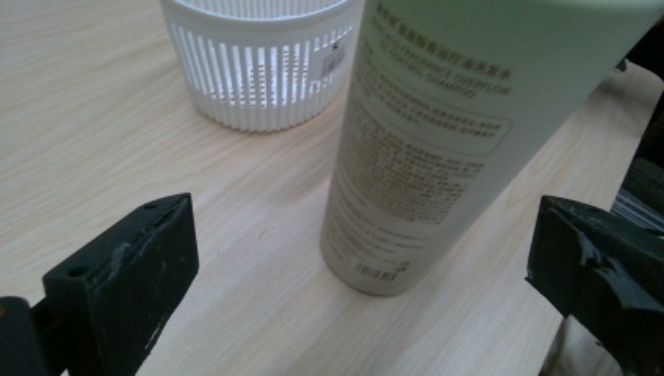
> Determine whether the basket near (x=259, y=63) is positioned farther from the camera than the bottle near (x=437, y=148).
Yep
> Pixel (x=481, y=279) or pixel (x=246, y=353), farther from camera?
Pixel (x=481, y=279)
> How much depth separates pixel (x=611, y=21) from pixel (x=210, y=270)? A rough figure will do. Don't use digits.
One hundred thirty-five millimetres
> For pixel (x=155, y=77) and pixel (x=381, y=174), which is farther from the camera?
Pixel (x=155, y=77)
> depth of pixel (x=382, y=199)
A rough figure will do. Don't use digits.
One hundred thirty-nine millimetres
